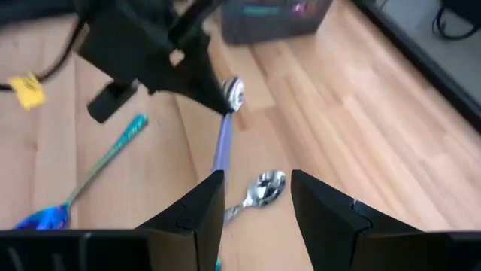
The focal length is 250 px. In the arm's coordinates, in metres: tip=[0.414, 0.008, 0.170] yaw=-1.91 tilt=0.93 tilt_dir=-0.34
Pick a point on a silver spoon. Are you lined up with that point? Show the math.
Silver spoon: at (266, 187)
Where the gripper would land if it went straight down: (246, 245)
Error right in the image ≈ 0.021 m
Error up in the image ≈ 0.057 m
Image right, in the arm's axes = (cos(yaw), sin(yaw)) = (cos(-1.91), sin(-1.91)) = (-0.333, -0.943)
Image up, in the arm's axes = (-sin(yaw), cos(yaw)) = (0.943, -0.333)
Move = error right × image right + error up × image up = 0.021 × (-0.333, -0.943) + 0.057 × (0.943, -0.333) = (0.047, -0.039) m
New position = tip + move = (0.414, 0.008) + (0.047, -0.039) = (0.461, -0.031) m
Length of the move = √(0.047² + (-0.039)²) = 0.061 m
Lined up (within 0.02 m)? 0.061 ≥ 0.02, so no
